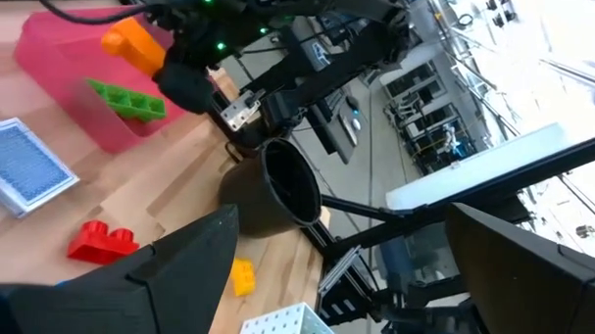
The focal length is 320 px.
<question>If the orange block @ [129, 43] marks the destination, how far should the white perforated tray @ [295, 319] travel left/right, up/down and forward/back as the camera sees it?</question>
<answer>left 8.3 inches, up 14.8 inches and back 1.5 inches</answer>
<question>Up or down: where is the orange block @ [129, 43] in the image relative to the red block @ [96, 247]?</question>
<answer>up</answer>
<question>Tell me if the red block @ [96, 247] is on the left or right side of the fingertips as seen in the image.</question>
<answer>left</answer>
